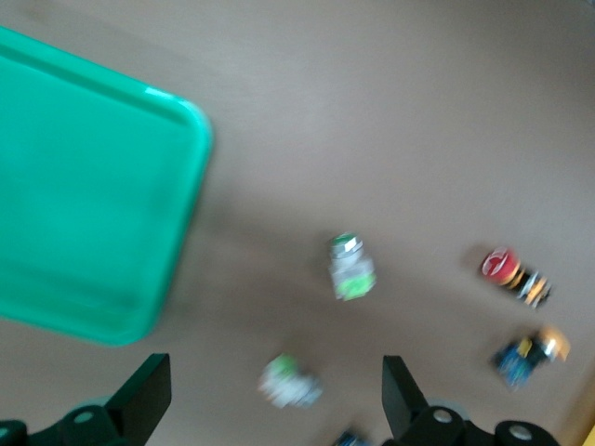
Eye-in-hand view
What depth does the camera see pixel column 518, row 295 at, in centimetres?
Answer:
The camera is 44.4 centimetres from pixel column 518, row 295.
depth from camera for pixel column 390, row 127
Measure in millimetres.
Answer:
384 millimetres.
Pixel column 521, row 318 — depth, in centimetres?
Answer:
Roughly 45.7 centimetres.
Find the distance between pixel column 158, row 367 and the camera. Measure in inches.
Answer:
It's roughly 5.4 inches from the lens.
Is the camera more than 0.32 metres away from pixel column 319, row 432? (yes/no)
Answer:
yes
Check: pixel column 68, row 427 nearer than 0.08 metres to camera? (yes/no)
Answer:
no
